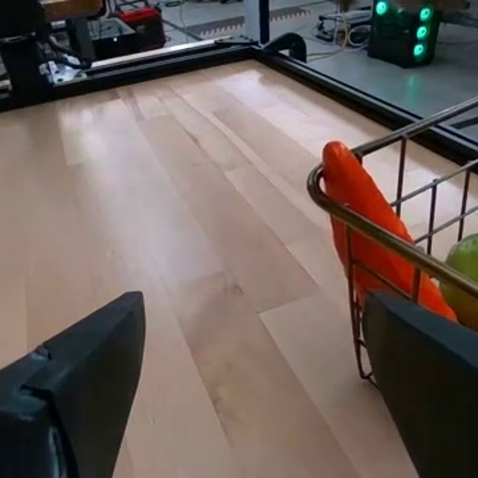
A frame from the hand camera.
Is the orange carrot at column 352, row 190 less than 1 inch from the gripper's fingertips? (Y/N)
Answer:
N
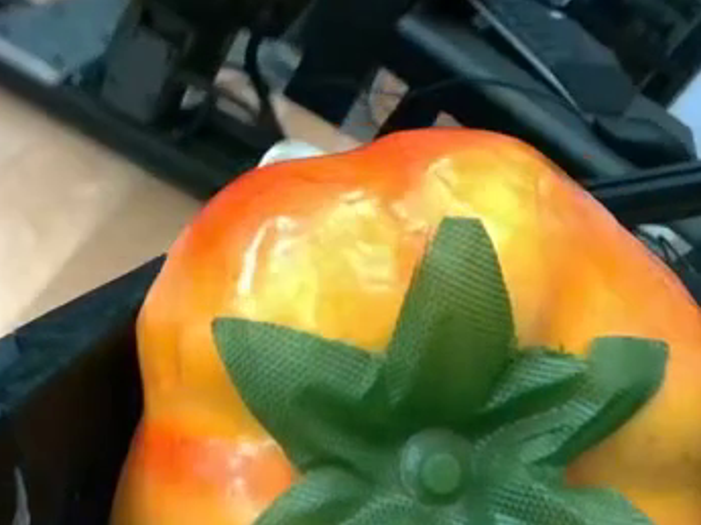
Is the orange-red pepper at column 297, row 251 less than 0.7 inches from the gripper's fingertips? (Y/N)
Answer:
N
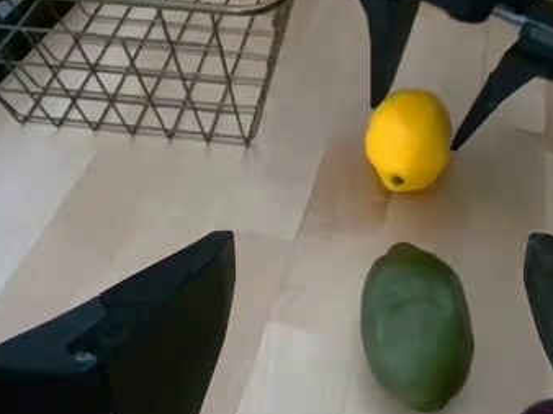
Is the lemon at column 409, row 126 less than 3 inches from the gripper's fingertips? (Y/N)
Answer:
N
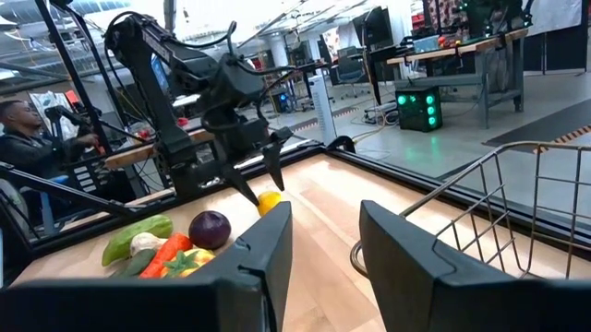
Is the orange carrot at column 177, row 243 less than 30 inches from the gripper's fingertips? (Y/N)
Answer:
Y
